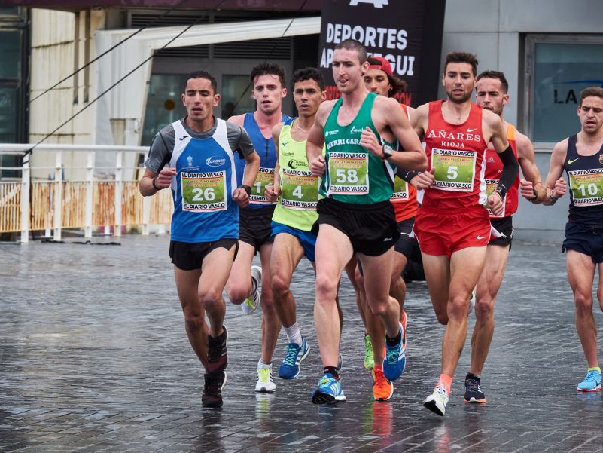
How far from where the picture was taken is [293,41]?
58.2 meters

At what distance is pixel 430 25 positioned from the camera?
41807 millimetres

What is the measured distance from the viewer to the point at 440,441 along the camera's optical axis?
46.7 feet

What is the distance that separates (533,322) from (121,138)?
2930cm

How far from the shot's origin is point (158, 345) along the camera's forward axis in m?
21.8

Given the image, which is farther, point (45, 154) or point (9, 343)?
point (45, 154)

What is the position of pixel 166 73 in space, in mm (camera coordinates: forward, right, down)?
(57414, -2846, -3227)

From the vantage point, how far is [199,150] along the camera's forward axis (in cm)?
1699

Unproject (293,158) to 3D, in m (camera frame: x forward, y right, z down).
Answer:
(18.45, -0.06, -0.46)

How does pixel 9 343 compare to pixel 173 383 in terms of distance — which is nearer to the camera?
pixel 173 383

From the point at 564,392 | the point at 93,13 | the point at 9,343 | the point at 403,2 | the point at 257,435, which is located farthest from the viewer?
the point at 93,13

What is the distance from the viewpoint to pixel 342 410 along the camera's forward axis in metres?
16.1

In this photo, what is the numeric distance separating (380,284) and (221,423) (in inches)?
84.3

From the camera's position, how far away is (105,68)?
54.8 m

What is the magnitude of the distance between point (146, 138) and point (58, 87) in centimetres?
240

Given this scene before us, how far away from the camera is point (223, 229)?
17.0m

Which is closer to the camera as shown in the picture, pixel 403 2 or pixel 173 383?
pixel 173 383

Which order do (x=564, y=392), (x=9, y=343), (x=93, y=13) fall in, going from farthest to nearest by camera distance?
(x=93, y=13) > (x=9, y=343) > (x=564, y=392)

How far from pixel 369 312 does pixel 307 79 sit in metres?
1.88

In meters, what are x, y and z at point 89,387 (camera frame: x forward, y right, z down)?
(17.64, -1.38, 1.04)

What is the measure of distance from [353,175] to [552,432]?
8.15 ft

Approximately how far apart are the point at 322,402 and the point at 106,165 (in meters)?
37.3

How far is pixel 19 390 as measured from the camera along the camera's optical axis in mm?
17395
